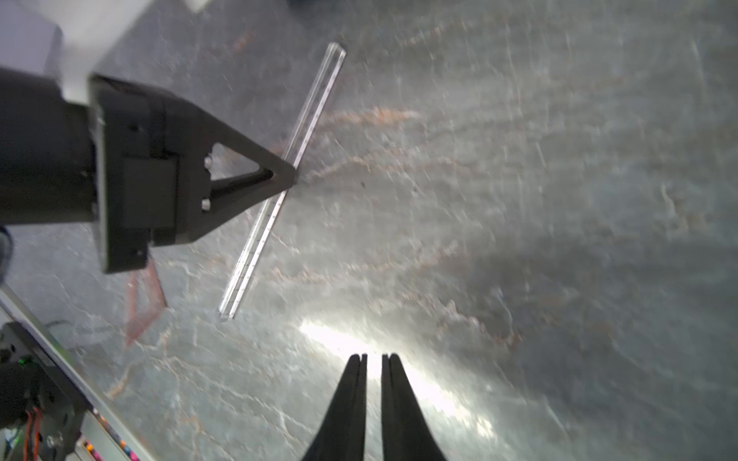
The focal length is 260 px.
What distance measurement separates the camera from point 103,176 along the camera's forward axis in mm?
91

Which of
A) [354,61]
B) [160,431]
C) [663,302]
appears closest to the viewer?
[663,302]

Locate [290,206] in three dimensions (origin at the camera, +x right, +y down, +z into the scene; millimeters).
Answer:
(-60, -14, 196)

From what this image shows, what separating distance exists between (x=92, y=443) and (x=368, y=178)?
0.363m

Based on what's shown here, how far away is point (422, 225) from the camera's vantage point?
159mm

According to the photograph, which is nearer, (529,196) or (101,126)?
(101,126)

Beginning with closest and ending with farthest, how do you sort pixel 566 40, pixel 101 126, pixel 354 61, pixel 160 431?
pixel 101 126 < pixel 566 40 < pixel 354 61 < pixel 160 431

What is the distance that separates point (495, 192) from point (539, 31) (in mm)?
90

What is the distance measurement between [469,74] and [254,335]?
22.4 centimetres

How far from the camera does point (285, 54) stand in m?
0.215

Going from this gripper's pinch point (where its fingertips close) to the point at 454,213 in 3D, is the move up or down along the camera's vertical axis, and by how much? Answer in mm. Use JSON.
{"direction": "up", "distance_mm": 57}

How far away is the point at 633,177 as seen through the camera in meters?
0.126

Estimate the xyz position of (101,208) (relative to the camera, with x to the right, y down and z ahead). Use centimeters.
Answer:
(-9.7, -0.6, 9.3)

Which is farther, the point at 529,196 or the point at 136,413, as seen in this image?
the point at 136,413

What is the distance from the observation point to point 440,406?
14.5cm

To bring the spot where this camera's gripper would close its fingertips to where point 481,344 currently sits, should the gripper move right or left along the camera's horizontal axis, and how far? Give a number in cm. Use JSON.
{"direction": "right", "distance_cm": 6.1}

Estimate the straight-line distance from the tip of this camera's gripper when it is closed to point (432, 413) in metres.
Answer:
0.078

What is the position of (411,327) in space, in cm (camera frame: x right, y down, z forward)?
(2.5, 5.7, 15.5)

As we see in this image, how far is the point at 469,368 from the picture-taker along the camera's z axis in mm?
141

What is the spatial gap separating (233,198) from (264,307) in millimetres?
89

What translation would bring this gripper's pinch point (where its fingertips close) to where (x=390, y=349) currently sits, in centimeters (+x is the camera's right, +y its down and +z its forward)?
(1.2, 2.0, 6.2)

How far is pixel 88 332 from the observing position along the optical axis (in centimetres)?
27.2

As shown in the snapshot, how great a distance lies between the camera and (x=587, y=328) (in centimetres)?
12.6

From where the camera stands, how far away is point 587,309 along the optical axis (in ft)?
0.415

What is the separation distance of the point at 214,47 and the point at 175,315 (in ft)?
0.777

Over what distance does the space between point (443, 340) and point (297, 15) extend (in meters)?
0.255

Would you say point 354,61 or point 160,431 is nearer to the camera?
point 354,61
